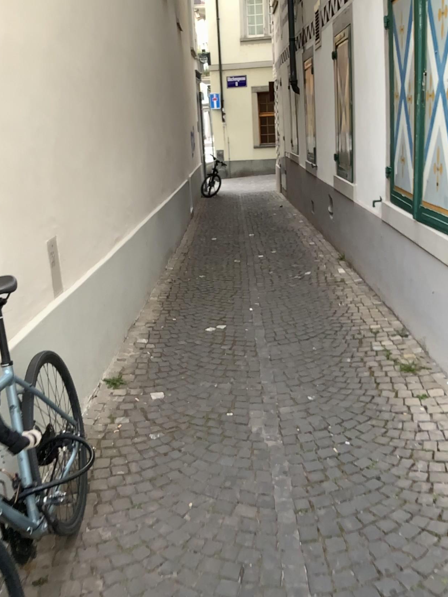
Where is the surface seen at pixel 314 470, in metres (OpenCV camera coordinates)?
(0.41, 0.78, 2.63)

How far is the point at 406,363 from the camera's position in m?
3.61

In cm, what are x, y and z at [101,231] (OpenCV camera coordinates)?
(-82, -45, 390)

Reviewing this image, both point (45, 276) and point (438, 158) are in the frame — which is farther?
point (438, 158)

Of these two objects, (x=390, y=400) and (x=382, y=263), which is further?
(x=382, y=263)

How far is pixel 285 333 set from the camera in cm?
442

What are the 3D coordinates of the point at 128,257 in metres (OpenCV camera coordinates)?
(-0.74, -0.32, 4.53)

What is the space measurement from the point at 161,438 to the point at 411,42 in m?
2.81

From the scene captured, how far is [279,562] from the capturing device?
6.89 ft

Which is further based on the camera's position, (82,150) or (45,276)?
(82,150)

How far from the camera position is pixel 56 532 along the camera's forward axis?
6.42 ft

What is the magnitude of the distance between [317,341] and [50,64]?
2498 mm

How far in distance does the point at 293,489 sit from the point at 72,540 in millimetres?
930

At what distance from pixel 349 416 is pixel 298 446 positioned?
387mm

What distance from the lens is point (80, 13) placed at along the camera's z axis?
3.57 meters

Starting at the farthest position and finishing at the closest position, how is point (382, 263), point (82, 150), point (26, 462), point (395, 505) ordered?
point (382, 263), point (82, 150), point (395, 505), point (26, 462)

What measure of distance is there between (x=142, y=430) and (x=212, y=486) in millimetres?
623

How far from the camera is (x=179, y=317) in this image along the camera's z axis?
489 centimetres

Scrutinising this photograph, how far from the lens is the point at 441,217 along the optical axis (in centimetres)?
335

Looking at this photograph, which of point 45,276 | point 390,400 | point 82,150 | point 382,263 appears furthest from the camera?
point 382,263

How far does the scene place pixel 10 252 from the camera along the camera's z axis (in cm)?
242

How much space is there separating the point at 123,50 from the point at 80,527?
3.96 meters

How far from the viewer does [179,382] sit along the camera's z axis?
364cm
